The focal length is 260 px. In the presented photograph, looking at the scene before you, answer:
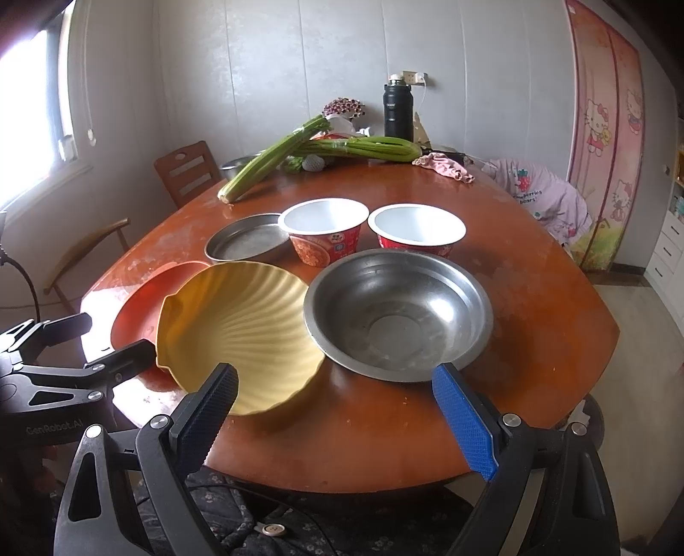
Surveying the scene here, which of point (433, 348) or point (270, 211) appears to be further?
point (270, 211)

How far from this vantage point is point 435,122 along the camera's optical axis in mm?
1052

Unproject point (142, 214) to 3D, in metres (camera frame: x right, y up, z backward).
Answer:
(-1.028, 0.413, -1.073)

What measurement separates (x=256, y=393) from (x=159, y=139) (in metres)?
1.636

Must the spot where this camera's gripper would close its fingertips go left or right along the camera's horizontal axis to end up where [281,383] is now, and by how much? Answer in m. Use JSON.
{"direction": "left", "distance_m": 0.042}

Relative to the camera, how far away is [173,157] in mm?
1009

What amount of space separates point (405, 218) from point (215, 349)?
0.267 m

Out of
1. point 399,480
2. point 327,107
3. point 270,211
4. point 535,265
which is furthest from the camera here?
point 327,107

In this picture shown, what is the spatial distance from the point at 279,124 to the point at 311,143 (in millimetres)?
704

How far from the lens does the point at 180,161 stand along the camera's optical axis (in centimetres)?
105.5

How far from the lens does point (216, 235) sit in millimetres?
376

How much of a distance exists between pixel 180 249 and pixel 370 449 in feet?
1.412

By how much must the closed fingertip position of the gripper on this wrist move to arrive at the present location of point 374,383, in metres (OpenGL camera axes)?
(0.027, -0.032, -0.061)

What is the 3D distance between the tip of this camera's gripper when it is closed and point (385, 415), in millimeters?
72

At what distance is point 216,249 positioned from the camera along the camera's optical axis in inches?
14.47

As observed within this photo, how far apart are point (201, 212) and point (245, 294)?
0.417 m

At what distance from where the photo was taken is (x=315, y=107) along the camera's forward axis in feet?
3.536

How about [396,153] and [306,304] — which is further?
[396,153]

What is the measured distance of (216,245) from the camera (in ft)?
1.217

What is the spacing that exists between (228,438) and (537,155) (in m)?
1.736

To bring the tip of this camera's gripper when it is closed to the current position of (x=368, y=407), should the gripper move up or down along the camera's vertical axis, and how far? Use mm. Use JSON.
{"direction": "down", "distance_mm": 45}

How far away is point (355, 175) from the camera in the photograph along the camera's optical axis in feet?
2.052

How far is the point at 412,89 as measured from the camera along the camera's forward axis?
3.143 ft

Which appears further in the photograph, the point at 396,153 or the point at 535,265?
the point at 396,153

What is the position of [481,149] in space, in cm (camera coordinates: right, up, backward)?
(76.3, 75.8, -109.2)

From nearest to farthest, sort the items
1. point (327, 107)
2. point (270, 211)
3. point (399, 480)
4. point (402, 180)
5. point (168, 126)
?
point (399, 480) < point (270, 211) < point (402, 180) < point (327, 107) < point (168, 126)

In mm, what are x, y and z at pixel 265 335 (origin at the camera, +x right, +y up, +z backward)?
(-62, -37, -221)
